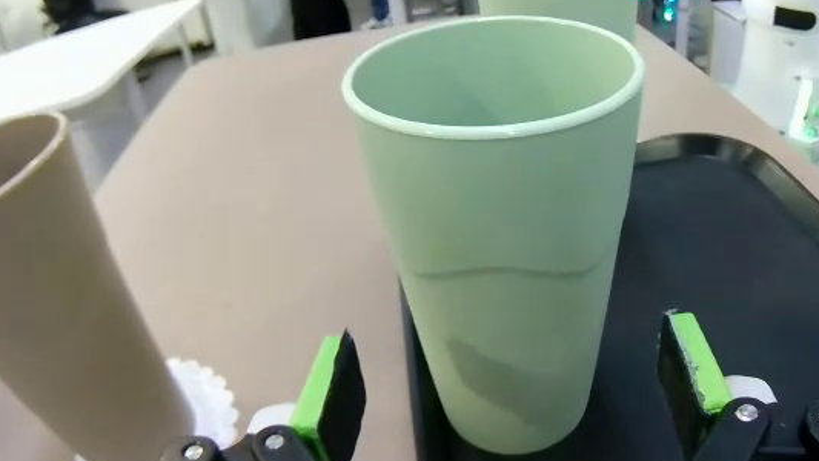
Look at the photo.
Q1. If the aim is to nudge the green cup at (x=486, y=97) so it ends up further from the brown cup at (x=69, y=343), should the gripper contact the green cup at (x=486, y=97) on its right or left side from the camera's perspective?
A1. left

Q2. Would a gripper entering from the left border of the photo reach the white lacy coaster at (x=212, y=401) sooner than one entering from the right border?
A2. yes

